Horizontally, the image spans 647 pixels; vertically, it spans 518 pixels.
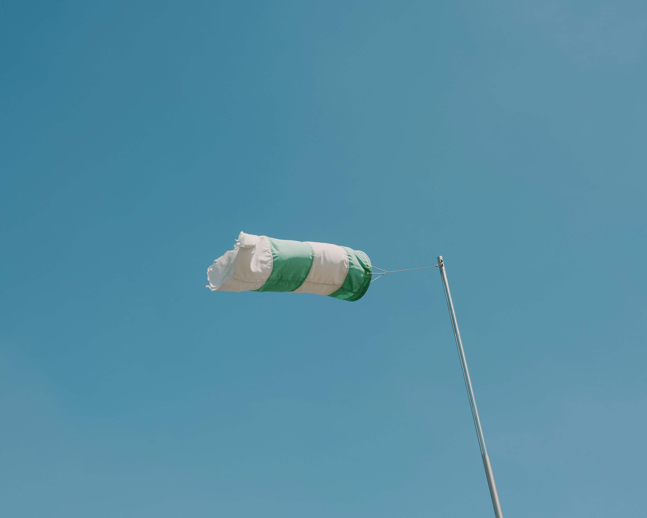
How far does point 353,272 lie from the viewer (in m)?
17.2

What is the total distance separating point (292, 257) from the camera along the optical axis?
15.9 meters

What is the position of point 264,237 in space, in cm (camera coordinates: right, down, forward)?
(-169, -62, 1562)

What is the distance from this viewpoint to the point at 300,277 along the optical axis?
16.3m

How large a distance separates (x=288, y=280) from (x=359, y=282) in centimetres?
257

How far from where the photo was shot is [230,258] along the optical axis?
1535 cm

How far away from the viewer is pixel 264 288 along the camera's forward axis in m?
15.8

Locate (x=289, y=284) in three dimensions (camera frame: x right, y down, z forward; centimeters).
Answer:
(-101, 76, 1617)

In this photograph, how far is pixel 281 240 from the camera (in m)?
16.2

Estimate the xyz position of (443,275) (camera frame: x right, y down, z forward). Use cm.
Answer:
(360, 49, 1634)

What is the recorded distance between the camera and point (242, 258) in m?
15.0

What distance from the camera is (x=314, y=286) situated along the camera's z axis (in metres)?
16.8

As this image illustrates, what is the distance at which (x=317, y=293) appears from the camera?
17078 millimetres

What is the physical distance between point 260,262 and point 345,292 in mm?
3504
